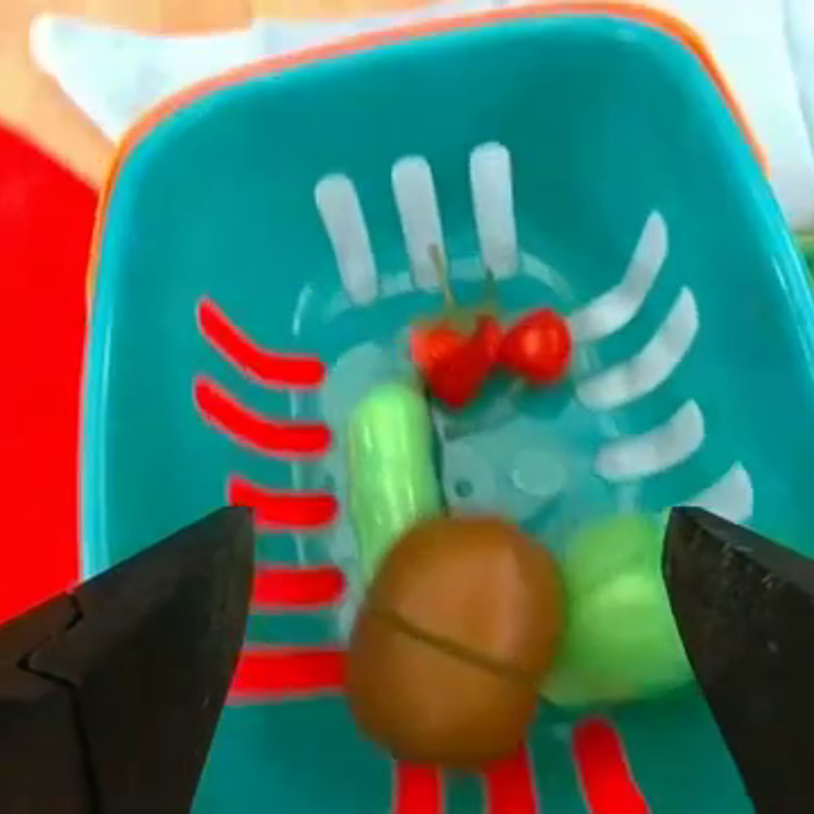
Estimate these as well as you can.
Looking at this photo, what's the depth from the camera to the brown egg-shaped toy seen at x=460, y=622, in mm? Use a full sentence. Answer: The range from the camera to the brown egg-shaped toy seen at x=460, y=622 is 168 millimeters.
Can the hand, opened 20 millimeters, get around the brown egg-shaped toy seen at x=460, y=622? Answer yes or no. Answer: no
